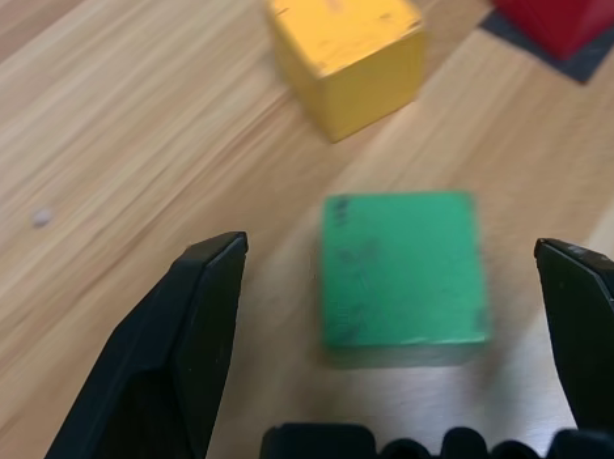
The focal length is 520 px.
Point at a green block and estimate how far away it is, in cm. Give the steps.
Position in the image: (401, 267)
Opposite edges: (320, 281), (485, 277)
Span in the image = √((485 - 320)² + (281 - 277)²) = 165 px
True span ≈ 3.9 cm
Distance from the camera = focal length · true span / span in the image = 520 · 3.9 / 165 = 12.3 cm
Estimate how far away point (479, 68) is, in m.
0.197
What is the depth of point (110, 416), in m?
0.067
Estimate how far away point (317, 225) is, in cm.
17.2
